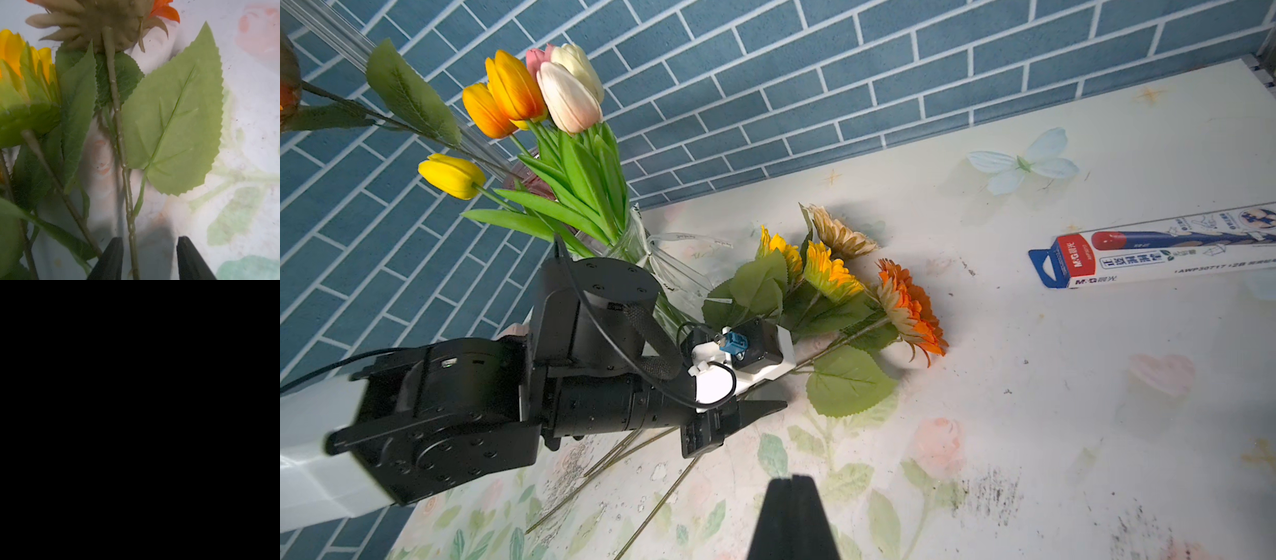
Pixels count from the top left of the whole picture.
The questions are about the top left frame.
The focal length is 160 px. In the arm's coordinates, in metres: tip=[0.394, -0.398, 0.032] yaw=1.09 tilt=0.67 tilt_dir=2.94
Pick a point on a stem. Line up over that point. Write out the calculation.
Stem: pixel (124, 157)
Spot straight below the gripper: (154, 230)
Offset right in the picture ≈ -0.015 m
Offset up in the picture ≈ 0.046 m
Picture right, in the arm's axes = (cos(yaw), sin(yaw)) = (cos(1.09), sin(1.09)) = (0.462, 0.887)
Picture up, in the arm's axes = (-sin(yaw), cos(yaw)) = (-0.887, 0.462)
Move = offset right · picture right + offset up · picture up = -0.015 · (0.462, 0.887) + 0.046 · (-0.887, 0.462) = (-0.048, 0.008) m
Target = tip + move = (0.394, -0.398) + (-0.048, 0.008) = (0.346, -0.390) m
Length of the move = √((-0.048)² + 0.008²) = 0.049 m
Lined up before moving (within 0.02 m)? 0.049 ≥ 0.02, so no
